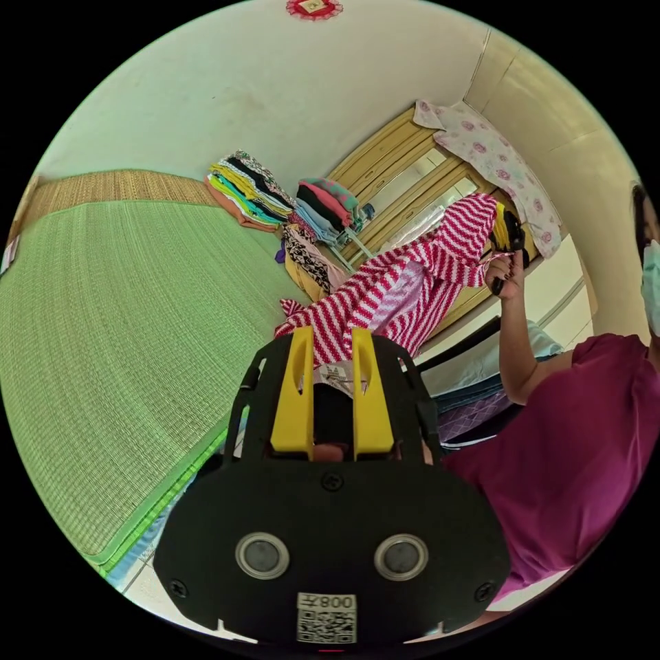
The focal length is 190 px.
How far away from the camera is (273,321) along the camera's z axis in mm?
611

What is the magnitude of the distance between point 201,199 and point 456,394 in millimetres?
1618

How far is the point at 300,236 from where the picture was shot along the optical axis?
1.12 meters

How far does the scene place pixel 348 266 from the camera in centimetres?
172.9

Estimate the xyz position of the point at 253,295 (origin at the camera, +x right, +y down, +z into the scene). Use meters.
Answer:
(-0.272, -0.139, 0.610)

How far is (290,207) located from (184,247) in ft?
2.30

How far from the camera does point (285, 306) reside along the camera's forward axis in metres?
0.67

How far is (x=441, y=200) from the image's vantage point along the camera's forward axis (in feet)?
4.68

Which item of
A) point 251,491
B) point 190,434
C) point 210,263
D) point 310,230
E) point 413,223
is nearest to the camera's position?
point 251,491

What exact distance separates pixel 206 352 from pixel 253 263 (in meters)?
0.47

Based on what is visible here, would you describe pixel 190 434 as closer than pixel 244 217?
Yes

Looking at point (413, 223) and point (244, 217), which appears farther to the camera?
point (413, 223)

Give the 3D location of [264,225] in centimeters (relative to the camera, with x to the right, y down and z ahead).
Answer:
(-37.8, -60.5, 90.9)

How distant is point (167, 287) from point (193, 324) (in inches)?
5.11

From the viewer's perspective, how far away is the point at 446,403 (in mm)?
865

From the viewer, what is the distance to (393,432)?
66mm

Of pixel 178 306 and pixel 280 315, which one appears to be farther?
pixel 280 315

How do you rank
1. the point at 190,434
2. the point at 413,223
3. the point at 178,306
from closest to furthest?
the point at 190,434 → the point at 178,306 → the point at 413,223

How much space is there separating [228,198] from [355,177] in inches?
55.18

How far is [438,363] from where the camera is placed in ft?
3.76

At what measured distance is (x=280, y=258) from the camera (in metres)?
0.87

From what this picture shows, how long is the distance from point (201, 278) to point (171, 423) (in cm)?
41.1

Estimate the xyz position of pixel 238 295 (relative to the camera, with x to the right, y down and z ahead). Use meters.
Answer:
(-0.300, -0.129, 0.555)
